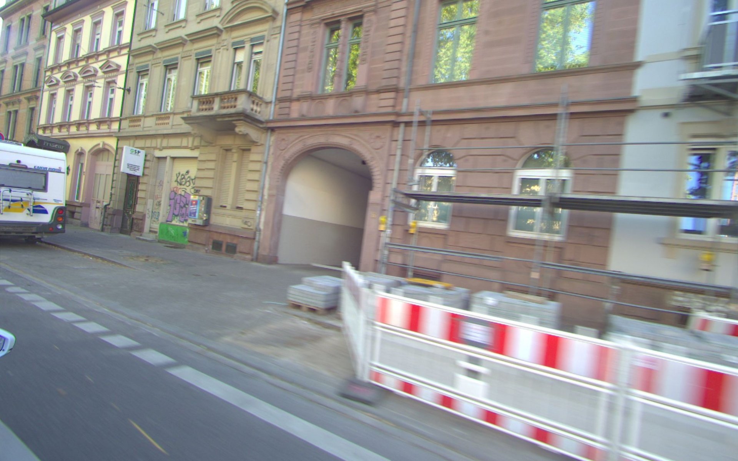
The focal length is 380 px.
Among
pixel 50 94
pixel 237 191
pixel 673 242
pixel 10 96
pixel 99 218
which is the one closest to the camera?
pixel 673 242

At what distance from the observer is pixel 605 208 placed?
7067 millimetres

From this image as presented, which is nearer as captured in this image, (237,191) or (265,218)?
(265,218)

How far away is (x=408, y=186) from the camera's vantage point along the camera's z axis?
8763 mm

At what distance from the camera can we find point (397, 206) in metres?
10.1

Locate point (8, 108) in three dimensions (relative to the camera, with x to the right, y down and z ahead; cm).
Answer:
(-2607, -919, 2733)

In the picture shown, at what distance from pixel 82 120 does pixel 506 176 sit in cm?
2275

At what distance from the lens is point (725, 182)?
6.78 metres

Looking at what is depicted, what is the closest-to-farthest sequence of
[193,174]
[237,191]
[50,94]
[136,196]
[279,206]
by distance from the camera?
[279,206], [237,191], [193,174], [136,196], [50,94]

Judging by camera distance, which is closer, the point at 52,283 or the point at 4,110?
the point at 52,283

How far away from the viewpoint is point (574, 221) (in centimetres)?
794

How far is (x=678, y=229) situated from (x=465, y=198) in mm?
3942

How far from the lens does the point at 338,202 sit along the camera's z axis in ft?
51.3

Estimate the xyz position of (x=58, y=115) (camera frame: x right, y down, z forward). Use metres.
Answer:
(-18.28, -7.09, 22.20)

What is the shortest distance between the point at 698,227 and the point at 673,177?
3.37 feet

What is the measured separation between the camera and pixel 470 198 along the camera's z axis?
801 cm

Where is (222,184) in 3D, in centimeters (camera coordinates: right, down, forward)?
(-558, -204, 1430)

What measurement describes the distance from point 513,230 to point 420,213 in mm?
2221

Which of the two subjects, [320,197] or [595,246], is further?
[320,197]

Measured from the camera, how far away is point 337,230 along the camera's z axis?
15.7 meters

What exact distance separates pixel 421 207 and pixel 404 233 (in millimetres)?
896

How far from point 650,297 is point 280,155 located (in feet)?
34.4

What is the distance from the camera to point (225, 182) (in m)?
14.2
